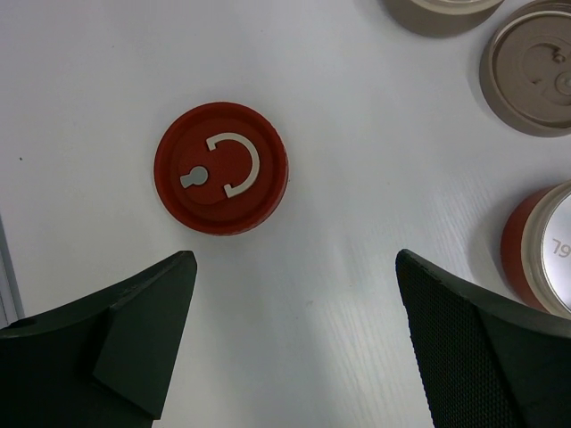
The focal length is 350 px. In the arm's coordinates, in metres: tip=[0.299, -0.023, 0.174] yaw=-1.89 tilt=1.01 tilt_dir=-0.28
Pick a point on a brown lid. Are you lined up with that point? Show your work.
Brown lid: at (526, 60)
Where the gripper would land, going straight down: (307, 261)
Offset right in the picture ≈ 0.193 m
Offset up in the picture ≈ 0.172 m
Picture right, in the arm's axes = (cos(yaw), sin(yaw)) = (cos(-1.89), sin(-1.89)) = (-0.314, -0.949)
Picture up, in the arm's axes = (-sin(yaw), cos(yaw)) = (0.949, -0.314)
Move = offset right · picture right + offset up · picture up = 0.193 · (-0.314, -0.949) + 0.172 · (0.949, -0.314) = (0.103, -0.237) m
Goal = tip + move = (0.299, -0.023) + (0.103, -0.237) = (0.402, -0.260) m
Length of the move = √(0.103² + (-0.237)²) = 0.258 m
Lined up (within 0.02 m)? 0.258 ≥ 0.02, so no
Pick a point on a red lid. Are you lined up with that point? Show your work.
Red lid: at (220, 160)
Where the gripper would land, going straight down: (307, 261)
Offset right in the picture ≈ -0.072 m
Offset up in the picture ≈ 0.086 m
Picture right, in the arm's axes = (cos(yaw), sin(yaw)) = (cos(-1.89), sin(-1.89)) = (-0.314, -0.949)
Picture up, in the arm's axes = (-sin(yaw), cos(yaw)) = (0.949, -0.314)
Move = offset right · picture right + offset up · picture up = -0.072 · (-0.314, -0.949) + 0.086 · (0.949, -0.314) = (0.104, 0.041) m
Goal = tip + move = (0.299, -0.023) + (0.104, 0.041) = (0.403, 0.018) m
Length of the move = √(0.104² + 0.041²) = 0.112 m
Lined up (within 0.02 m)? 0.112 ≥ 0.02, so no
